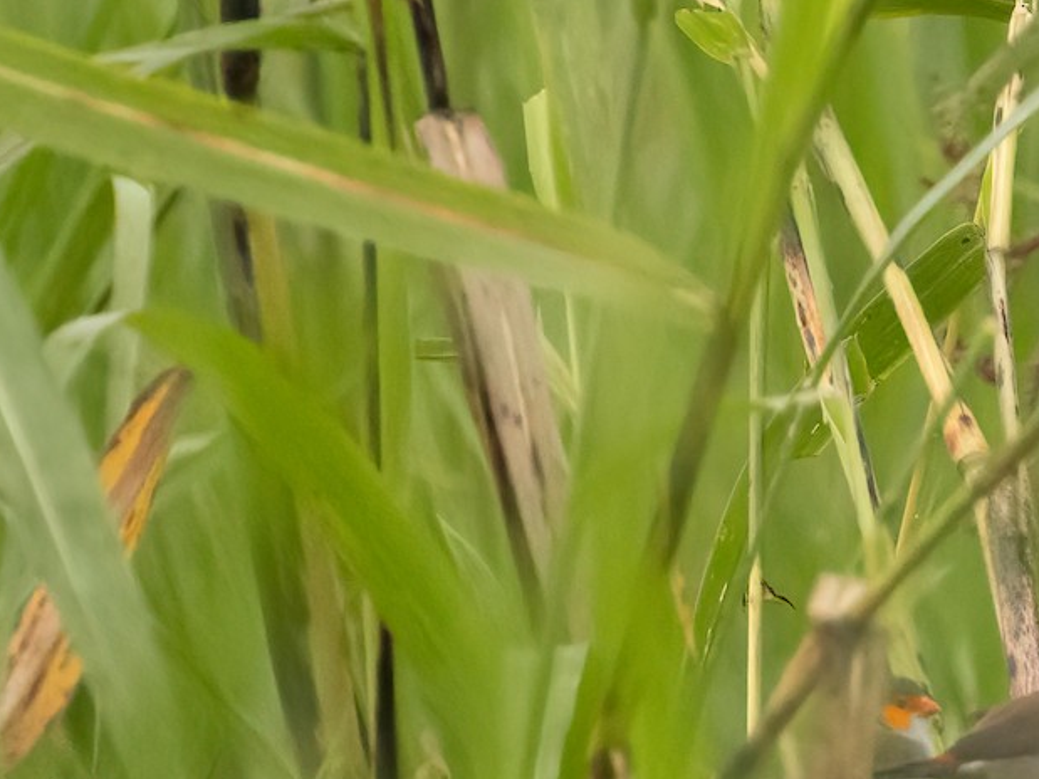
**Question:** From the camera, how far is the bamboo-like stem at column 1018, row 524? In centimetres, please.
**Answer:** Depth: 108.9cm.

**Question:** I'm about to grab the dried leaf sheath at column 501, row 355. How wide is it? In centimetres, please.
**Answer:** 2.5cm wide.

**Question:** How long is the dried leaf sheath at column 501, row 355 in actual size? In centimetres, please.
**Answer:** Probably 13.7cm.

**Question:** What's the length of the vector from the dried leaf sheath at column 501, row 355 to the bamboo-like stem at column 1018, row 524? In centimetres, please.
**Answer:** It's about 25.0cm.

